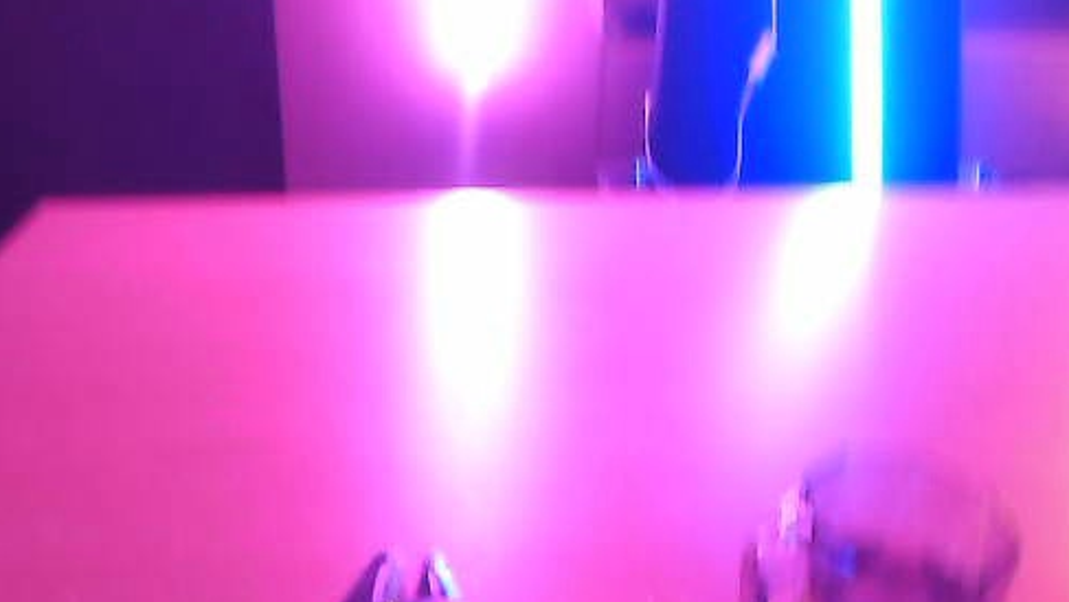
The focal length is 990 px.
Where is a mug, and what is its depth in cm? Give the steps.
Location: (879, 574)
Endpoints: (743, 586), (1006, 586)
Apparent size = 1006 − 743 = 263 px
Actual size ≈ 9.8 cm
Distance = focal length × actual size / apparent size = 990 × 9.8 / 263 = 36.9 cm
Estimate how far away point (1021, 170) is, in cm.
192.3
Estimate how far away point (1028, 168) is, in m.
1.921
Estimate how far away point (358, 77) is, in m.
1.903
